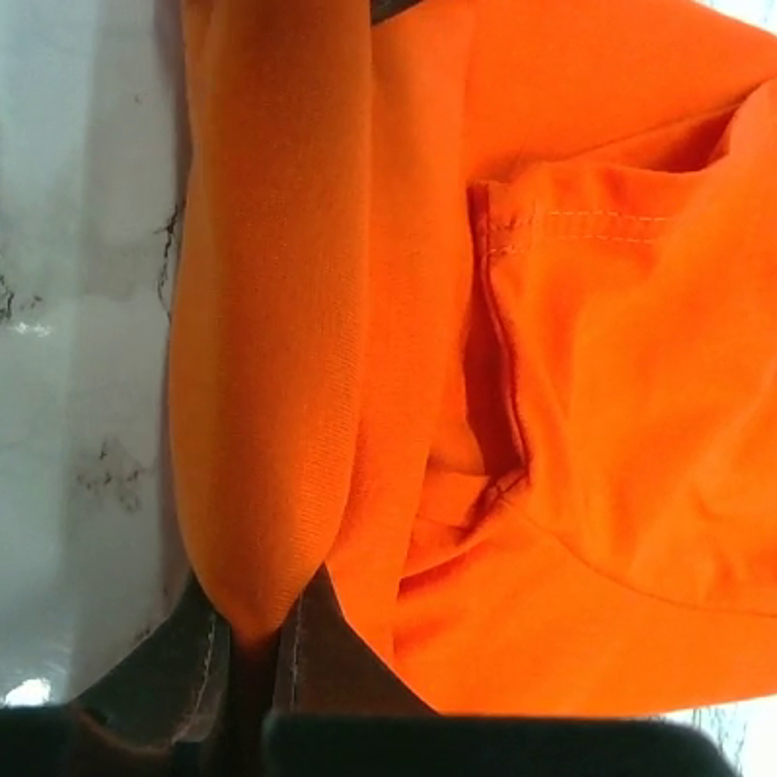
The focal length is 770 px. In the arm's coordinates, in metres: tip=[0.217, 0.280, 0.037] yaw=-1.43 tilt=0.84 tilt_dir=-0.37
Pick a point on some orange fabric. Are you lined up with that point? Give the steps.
Orange fabric: at (542, 316)
Spot straight below the gripper: (220, 544)
Gap right in the picture ≈ 0.079 m
Gap up in the picture ≈ 0.050 m
Picture right, in the arm's axes = (cos(yaw), sin(yaw)) = (cos(-1.43), sin(-1.43)) = (0.140, -0.990)
Picture up, in the arm's axes = (-sin(yaw), cos(yaw)) = (0.990, 0.140)
Move = gap right × picture right + gap up × picture up = 0.079 × (0.140, -0.990) + 0.050 × (0.990, 0.140) = (0.061, -0.071) m
Goal = tip + move = (0.217, 0.280) + (0.061, -0.071) = (0.278, 0.209) m
Length of the move = √(0.061² + (-0.071)²) = 0.094 m
Lined up (within 0.02 m)? 0.094 ≥ 0.02, so no
